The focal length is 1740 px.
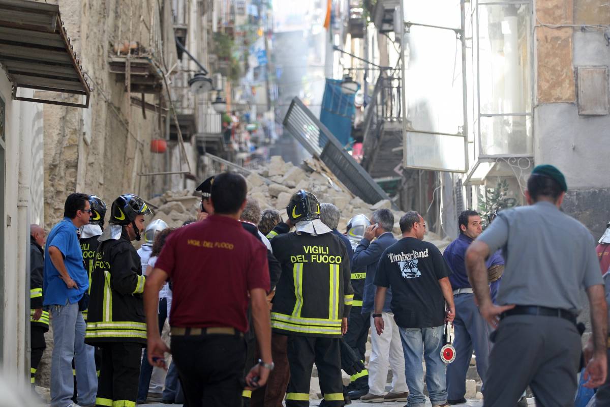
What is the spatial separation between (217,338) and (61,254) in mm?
6629

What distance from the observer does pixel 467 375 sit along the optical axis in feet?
76.9

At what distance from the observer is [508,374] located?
31.6 ft

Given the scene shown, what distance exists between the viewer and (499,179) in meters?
29.0

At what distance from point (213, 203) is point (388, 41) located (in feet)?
168

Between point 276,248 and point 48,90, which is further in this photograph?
point 48,90

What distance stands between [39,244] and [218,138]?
155 ft

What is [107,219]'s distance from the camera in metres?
29.8

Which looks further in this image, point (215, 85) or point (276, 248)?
point (215, 85)

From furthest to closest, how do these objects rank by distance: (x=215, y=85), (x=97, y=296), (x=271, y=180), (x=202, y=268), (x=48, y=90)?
(x=215, y=85) > (x=271, y=180) > (x=48, y=90) > (x=97, y=296) > (x=202, y=268)

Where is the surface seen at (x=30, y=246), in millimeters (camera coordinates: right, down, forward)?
(-2979, 466, 18906)

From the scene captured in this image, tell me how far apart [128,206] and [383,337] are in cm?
495

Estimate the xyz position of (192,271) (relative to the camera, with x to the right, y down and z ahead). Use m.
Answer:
(-0.64, 0.39, 9.89)

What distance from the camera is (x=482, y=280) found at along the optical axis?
1005cm

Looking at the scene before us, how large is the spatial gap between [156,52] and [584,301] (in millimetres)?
18513

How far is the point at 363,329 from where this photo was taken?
63.6 feet

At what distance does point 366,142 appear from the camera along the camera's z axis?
57437 millimetres

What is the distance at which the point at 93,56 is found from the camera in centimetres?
2909

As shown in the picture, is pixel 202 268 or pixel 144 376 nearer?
pixel 202 268

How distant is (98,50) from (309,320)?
16683 millimetres

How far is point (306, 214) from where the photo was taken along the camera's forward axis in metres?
14.7

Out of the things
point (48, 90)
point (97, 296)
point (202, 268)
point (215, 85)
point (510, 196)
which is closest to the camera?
point (202, 268)

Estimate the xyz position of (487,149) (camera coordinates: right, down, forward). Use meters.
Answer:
(3.01, -0.89, 28.83)
